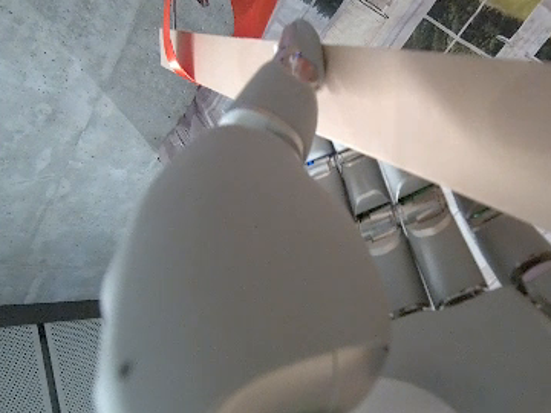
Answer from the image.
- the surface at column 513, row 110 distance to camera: 6.8 centimetres
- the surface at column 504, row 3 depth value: 47.9 centimetres
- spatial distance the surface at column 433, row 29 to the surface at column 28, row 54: 86.0 centimetres
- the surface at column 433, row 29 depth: 55.3 centimetres
